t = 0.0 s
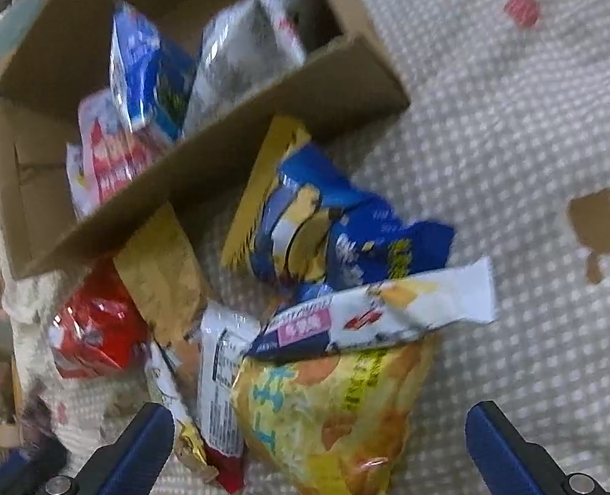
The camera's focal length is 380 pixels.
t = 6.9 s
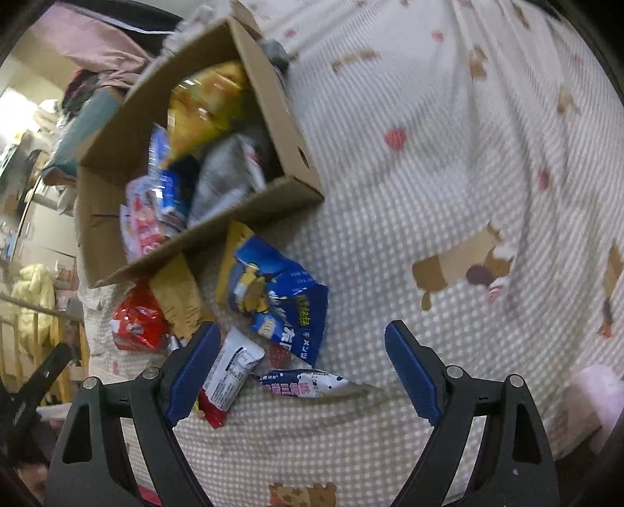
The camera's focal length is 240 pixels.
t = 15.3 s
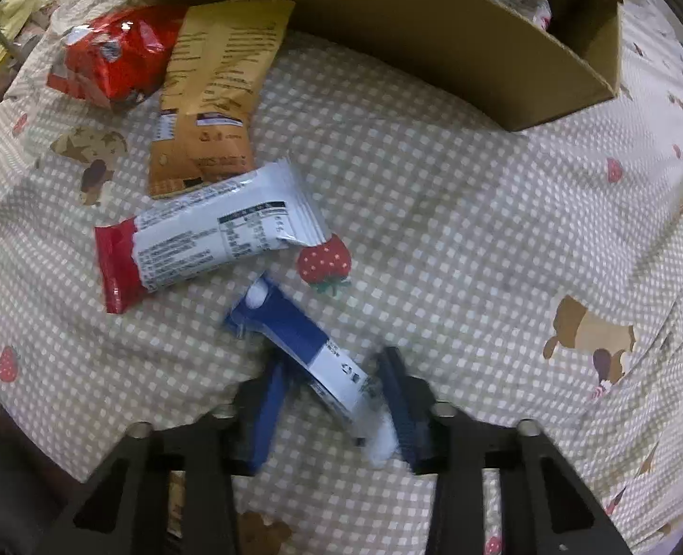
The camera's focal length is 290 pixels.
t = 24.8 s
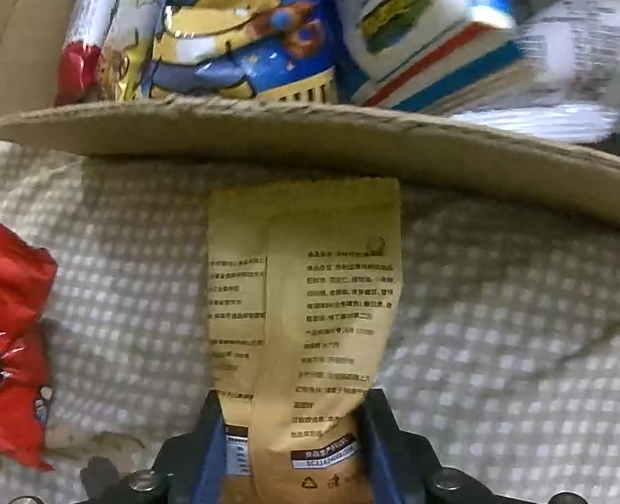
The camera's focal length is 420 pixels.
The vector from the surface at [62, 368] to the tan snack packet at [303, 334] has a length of 9.7 cm.
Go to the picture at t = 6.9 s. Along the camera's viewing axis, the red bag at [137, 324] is 19.2 cm out.
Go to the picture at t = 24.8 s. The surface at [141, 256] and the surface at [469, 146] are 11.3 cm apart.
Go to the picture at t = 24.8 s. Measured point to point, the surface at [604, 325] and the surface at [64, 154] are 21.7 cm apart.
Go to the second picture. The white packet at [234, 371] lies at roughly 17.7 cm from the camera.
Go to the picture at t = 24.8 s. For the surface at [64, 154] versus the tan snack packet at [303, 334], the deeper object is the surface at [64, 154].
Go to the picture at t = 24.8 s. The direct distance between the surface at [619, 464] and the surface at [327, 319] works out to 10.0 cm.
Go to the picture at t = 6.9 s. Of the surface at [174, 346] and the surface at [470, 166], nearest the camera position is the surface at [470, 166].
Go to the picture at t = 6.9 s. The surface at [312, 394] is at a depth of 15.2 cm.
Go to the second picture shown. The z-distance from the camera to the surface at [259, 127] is 16.5 cm.
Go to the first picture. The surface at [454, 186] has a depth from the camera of 14.9 cm.
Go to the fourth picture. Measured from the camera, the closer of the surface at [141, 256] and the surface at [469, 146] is the surface at [469, 146].
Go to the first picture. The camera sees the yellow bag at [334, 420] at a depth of 11.3 cm.
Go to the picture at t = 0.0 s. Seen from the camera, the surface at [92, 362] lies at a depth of 19.9 cm.
